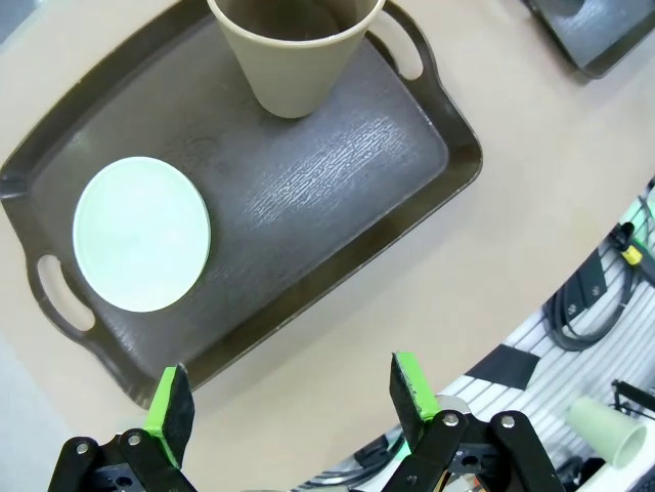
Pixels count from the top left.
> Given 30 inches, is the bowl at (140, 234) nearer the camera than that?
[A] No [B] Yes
[B] Yes
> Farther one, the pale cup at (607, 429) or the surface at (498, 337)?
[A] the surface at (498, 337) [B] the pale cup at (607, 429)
[B] the pale cup at (607, 429)
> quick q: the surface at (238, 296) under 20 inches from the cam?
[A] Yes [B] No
[A] Yes
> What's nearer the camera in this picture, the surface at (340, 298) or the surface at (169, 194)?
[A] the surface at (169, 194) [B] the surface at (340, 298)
[A] the surface at (169, 194)
